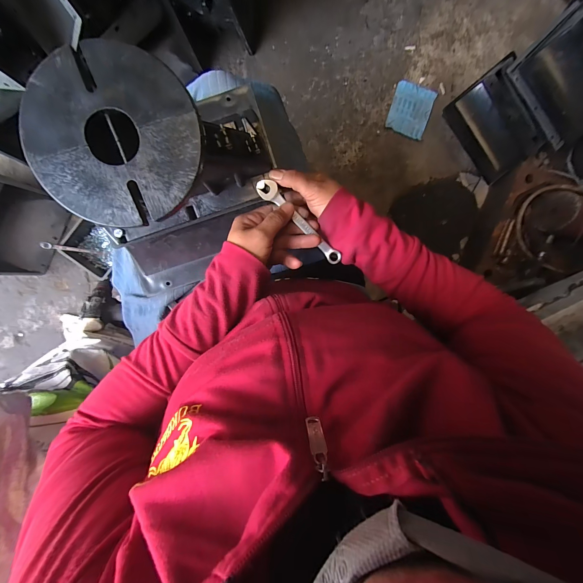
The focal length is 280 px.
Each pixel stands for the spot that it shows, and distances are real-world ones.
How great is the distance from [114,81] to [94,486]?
28.7 cm

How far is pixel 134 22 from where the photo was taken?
573 millimetres

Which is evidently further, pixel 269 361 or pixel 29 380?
pixel 29 380

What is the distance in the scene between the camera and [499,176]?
2.593 ft

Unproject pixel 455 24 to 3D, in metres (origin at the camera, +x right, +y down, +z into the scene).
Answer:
(0.470, -0.764, 0.808)

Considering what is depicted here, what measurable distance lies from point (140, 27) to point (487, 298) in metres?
0.816

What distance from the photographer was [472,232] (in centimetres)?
87.6

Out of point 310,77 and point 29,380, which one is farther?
point 310,77

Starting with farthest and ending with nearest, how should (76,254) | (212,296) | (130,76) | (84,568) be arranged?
(76,254), (212,296), (130,76), (84,568)

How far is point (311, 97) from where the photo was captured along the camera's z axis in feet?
2.623

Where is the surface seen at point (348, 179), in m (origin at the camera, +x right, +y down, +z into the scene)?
(0.167, -0.328, 0.832)

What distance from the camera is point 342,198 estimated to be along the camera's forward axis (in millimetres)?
335

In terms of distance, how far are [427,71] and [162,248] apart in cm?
91.5

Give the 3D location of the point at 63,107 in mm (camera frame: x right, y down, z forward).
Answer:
(-151, -122, 186)

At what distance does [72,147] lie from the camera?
19.3cm

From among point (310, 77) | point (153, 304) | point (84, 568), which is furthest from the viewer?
point (310, 77)

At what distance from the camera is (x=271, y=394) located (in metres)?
0.211

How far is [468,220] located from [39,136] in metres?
1.011

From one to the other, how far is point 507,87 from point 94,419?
104.6 centimetres

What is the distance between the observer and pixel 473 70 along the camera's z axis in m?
0.820

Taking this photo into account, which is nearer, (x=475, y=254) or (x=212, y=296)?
(x=212, y=296)

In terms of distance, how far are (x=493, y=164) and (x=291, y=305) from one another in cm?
80.8

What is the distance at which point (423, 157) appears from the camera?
83.3cm
